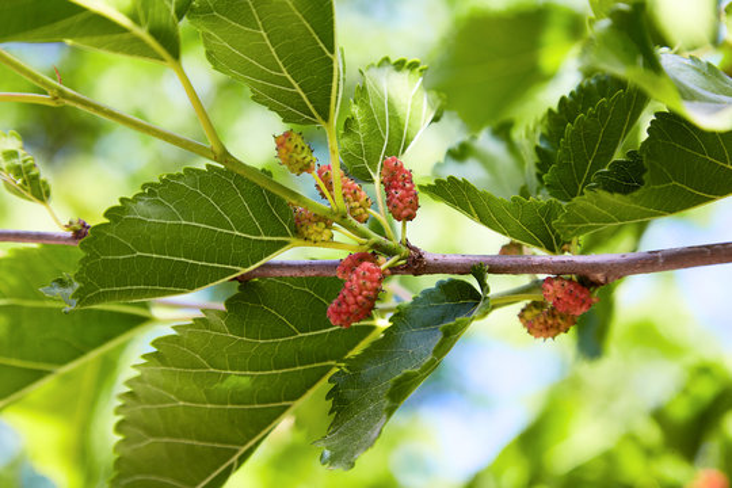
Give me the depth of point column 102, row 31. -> 24.0 centimeters.
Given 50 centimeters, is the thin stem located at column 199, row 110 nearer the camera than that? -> Yes.
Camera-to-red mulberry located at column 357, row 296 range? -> 26.4 centimeters.
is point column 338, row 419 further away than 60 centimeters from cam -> No.
